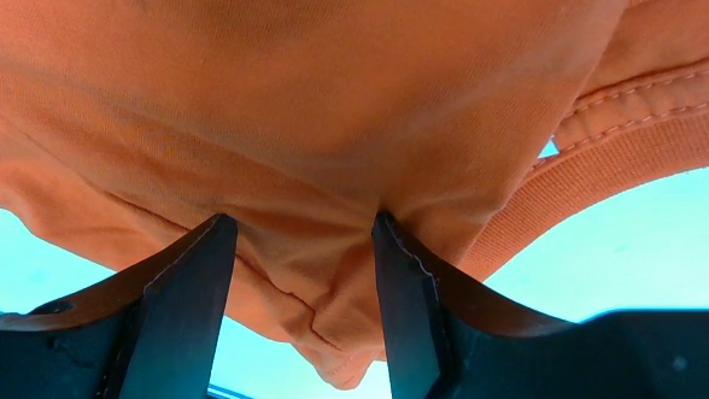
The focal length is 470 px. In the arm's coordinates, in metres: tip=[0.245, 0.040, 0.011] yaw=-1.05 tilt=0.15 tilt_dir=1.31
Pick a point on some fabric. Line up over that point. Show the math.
Fabric: at (297, 54)
Going straight down, the gripper lands at: (303, 222)
Offset right in the picture ≈ 0.000 m
Offset up in the picture ≈ 0.060 m
Picture right, in the arm's axes = (cos(yaw), sin(yaw)) = (cos(-1.05), sin(-1.05)) = (0.498, -0.867)
Picture up, in the arm's axes = (-sin(yaw), cos(yaw)) = (0.867, 0.498)
Move = offset right × picture right + offset up × picture up = 0.000 × (0.498, -0.867) + 0.060 × (0.867, 0.498) = (0.052, 0.030) m
New position = tip + move = (0.245, 0.040) + (0.052, 0.030) = (0.297, 0.070) m
Length of the move = √(0.052² + 0.030²) = 0.060 m
Lined up already (within 0.02 m)? 0.060 ≥ 0.02, so no
